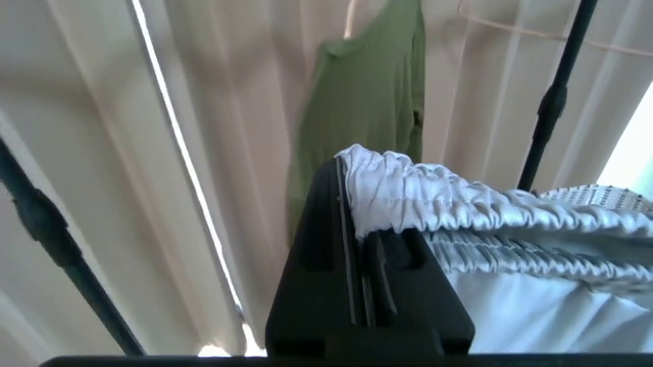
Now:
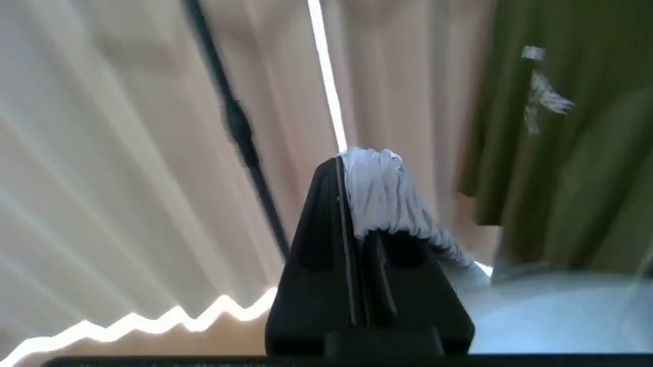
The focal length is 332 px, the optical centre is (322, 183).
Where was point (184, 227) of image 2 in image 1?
[3, 319]
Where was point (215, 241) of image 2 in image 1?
[54, 329]
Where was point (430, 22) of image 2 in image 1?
[286, 88]
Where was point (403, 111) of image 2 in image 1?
[270, 170]
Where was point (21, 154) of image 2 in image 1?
out of view
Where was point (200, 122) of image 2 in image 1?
hidden
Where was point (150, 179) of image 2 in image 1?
out of view
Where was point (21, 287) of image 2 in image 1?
out of view
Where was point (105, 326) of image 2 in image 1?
out of view
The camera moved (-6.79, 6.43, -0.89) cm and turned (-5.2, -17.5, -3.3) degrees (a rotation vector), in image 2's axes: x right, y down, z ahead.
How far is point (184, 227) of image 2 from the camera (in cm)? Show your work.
In image 1: (3, 319)
Lens distortion: small
Without the rotation = (3, 319) rotated by (5.2, 17.5, 3.3) degrees = (158, 250)
Parallax in x = 158 - 184 = -26 px
Pixels from centre = 158 - 322 = -164 px
Depth = (focal length * move right - pixels from centre * move ahead) / parallax = (332 * (-6.79) - (-164) * (-0.89)) / (-26) = (-2254.28 - 145.96) / (-26) = -2400.24 / (-26) = 92.3 cm
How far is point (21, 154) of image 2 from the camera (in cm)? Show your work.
In image 1: out of view, so can't triangulate
Depth ≈ 71.6 cm
